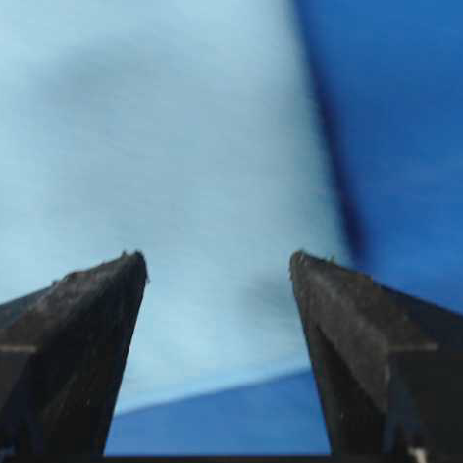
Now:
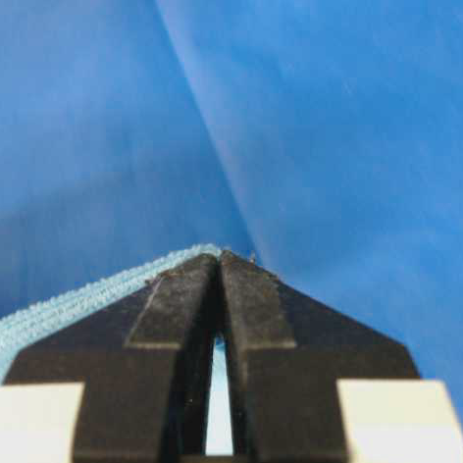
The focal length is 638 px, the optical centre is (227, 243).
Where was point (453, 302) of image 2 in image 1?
out of view
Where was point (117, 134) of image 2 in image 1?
out of view
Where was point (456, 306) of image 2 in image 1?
out of view
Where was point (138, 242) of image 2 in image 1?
out of view
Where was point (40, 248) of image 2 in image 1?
out of view
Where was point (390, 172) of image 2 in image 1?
out of view
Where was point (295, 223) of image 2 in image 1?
out of view
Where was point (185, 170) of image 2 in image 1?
out of view
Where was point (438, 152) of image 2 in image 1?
out of view
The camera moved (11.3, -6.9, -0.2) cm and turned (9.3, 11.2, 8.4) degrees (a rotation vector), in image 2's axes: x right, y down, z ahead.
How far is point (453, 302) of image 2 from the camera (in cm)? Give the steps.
In image 1: out of view, so can't triangulate
Depth by eye ~ 24.8 cm
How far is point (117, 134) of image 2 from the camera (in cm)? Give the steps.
In image 1: out of view, so can't triangulate
Depth by eye ~ 26.2 cm
